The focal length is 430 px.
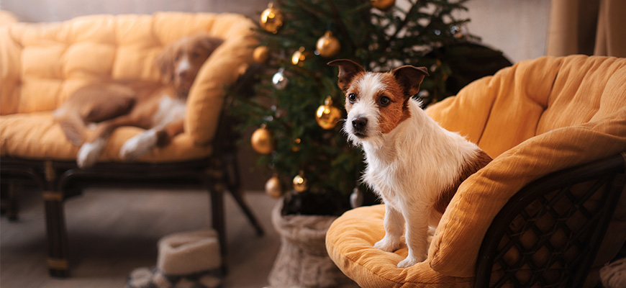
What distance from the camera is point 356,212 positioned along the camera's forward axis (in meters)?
1.23

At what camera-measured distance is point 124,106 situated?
2260mm

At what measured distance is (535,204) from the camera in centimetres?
85

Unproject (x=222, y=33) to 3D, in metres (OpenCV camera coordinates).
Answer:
(-0.50, -0.62, 2.41)

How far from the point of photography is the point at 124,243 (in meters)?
2.44

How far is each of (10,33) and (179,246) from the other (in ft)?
5.79

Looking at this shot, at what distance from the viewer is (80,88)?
236 cm

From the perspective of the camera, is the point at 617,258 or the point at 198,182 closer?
the point at 617,258

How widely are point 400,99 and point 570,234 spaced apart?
1.43 feet

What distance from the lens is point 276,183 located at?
1940 mm

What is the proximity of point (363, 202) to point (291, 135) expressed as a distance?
0.40 meters

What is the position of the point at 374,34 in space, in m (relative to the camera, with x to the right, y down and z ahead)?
(0.24, -0.43, 1.68)

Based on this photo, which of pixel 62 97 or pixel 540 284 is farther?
pixel 62 97

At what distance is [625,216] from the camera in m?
0.87

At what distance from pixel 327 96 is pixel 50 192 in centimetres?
143

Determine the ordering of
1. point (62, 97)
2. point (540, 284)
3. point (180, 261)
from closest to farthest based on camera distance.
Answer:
point (540, 284) → point (180, 261) → point (62, 97)

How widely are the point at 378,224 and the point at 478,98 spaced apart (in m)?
0.47

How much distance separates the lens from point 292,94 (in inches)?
68.3

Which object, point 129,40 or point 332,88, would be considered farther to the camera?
point 129,40

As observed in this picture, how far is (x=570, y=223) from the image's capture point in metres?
0.87

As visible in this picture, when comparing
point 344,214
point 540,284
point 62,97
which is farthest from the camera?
point 62,97

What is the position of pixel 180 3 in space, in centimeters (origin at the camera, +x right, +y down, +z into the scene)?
(-92, -98, 300)

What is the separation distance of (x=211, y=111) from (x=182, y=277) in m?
0.76
